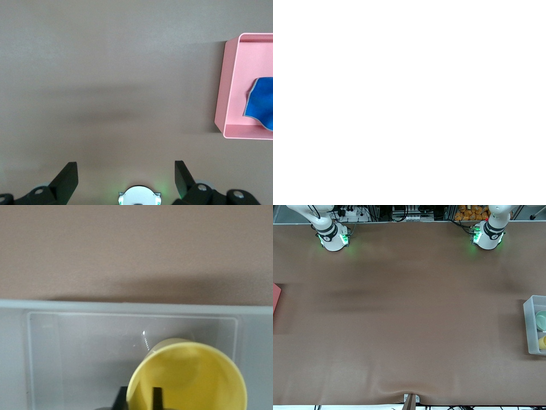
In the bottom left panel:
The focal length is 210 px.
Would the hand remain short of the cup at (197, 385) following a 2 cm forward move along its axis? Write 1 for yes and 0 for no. 1
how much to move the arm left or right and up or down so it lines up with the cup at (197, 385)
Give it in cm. The offset is 5.1 cm right and 0.3 cm up.
